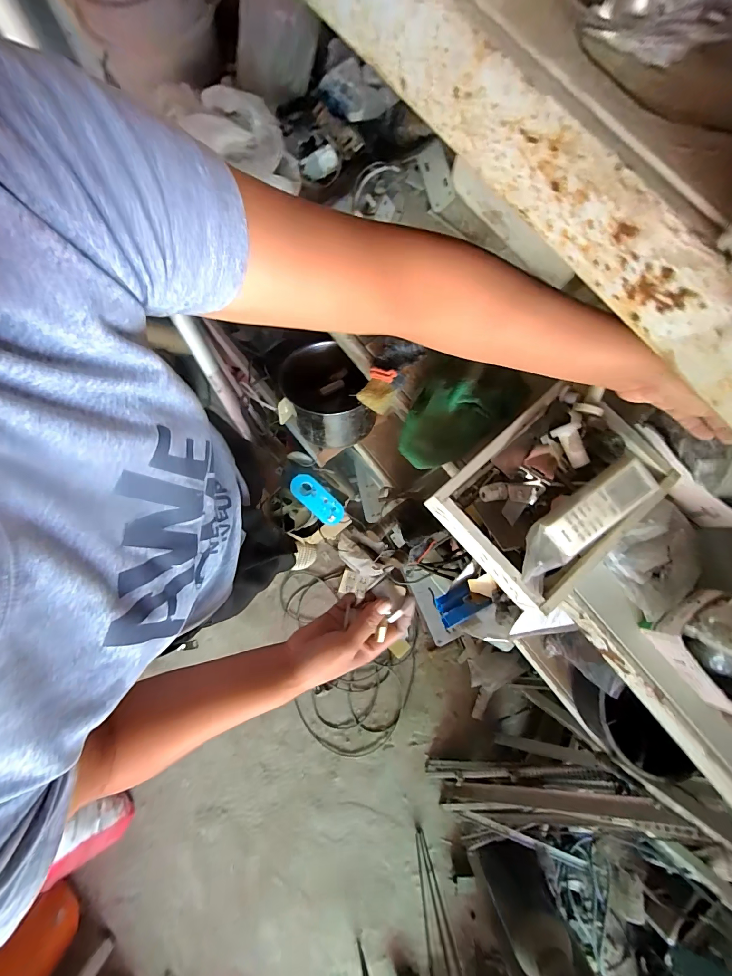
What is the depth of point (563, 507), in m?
0.407
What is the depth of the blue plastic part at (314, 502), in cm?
112.2
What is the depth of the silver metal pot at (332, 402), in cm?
77.6
